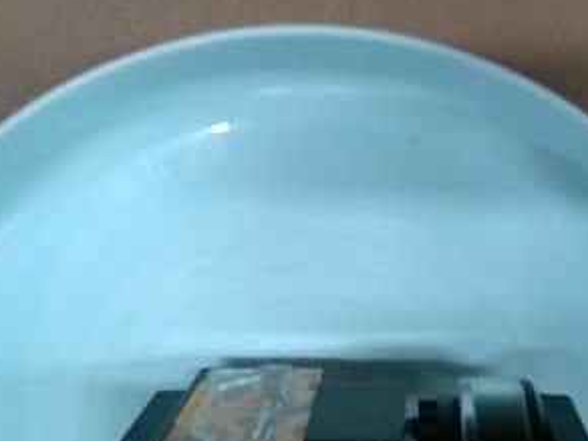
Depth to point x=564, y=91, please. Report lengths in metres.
From the viewpoint of this photo, point x=564, y=91 is 0.157 m away.
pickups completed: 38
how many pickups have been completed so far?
38 pickups have been completed.
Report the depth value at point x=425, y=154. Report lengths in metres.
In this image, the depth of point x=425, y=154 is roughly 0.156 m.
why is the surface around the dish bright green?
it's not green, the surface around the dish is brown.
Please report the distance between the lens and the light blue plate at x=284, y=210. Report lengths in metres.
Relative to the camera, the light blue plate at x=284, y=210 sits at a depth of 0.163 m.
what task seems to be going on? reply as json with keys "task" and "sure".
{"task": "unclear, the gripper is over or near a round dish with nothing visibly held", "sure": false}
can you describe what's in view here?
a big, round, pale blue dish fills most of the view, sitting on a brown surface. along the bottom edge there's a dark piece of the gripper with a clear and orange patch on the left and a shiny cylindrical part on the right. the dish looks empty apart from some glare.
